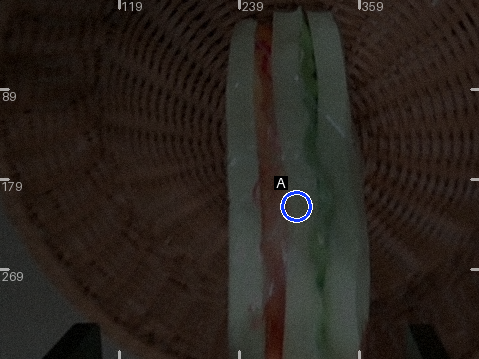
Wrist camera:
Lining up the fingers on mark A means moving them 1.2 cm right and 3.2 cm up.
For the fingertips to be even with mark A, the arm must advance 3.7 cm.
